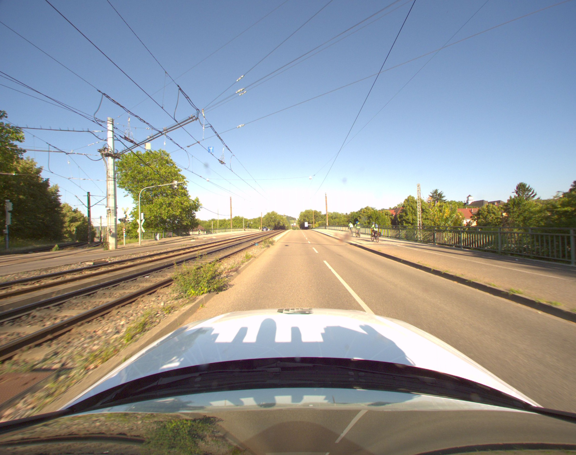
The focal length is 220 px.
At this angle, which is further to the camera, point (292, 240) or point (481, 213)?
point (481, 213)

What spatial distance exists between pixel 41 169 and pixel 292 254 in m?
37.9

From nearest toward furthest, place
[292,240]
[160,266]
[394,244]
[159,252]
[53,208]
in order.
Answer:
[160,266]
[159,252]
[394,244]
[292,240]
[53,208]

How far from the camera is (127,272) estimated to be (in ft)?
23.6

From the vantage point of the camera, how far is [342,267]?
322 inches

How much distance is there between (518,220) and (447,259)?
404cm

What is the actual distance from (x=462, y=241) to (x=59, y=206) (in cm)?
5270

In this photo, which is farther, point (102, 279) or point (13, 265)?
point (13, 265)

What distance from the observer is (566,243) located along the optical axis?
802 centimetres

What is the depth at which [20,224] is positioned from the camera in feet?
84.8

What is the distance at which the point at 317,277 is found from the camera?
21.3 feet

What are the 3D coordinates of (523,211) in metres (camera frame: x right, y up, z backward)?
(10.00, 0.61, -9.31)

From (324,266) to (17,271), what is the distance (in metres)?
11.2

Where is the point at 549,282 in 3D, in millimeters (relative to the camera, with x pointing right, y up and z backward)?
(6052, -1305, -5069)

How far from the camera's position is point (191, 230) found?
4201 cm

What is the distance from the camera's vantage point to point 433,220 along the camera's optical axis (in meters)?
15.0

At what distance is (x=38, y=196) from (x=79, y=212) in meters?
45.6

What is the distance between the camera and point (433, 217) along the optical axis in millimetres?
15013

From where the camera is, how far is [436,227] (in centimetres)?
1410

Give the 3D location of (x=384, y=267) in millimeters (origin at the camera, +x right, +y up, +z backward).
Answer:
(3425, -1517, -7981)

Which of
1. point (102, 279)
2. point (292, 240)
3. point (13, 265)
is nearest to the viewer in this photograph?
point (102, 279)

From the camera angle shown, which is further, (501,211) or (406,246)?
(501,211)

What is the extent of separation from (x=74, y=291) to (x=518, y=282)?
10.9 m
